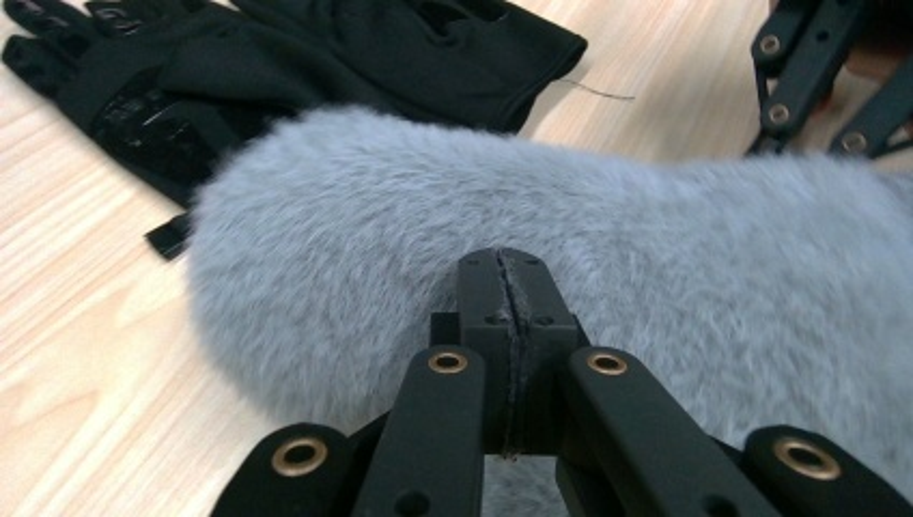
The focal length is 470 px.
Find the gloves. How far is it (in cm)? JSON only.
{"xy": [291, 65], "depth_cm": 21.0}
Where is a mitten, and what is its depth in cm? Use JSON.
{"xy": [604, 248], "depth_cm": 10.4}
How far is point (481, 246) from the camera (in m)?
0.11
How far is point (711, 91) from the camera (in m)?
0.23
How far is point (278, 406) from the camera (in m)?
0.11
